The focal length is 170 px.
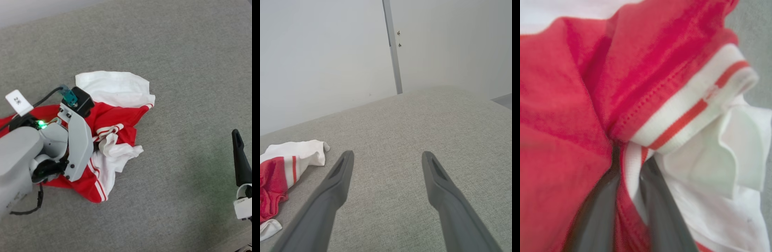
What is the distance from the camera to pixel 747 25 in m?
0.15

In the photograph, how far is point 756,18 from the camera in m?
0.16

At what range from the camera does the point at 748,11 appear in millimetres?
153

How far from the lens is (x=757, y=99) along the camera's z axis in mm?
138

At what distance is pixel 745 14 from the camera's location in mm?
150

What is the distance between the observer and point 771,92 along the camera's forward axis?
150mm

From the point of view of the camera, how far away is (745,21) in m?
0.15
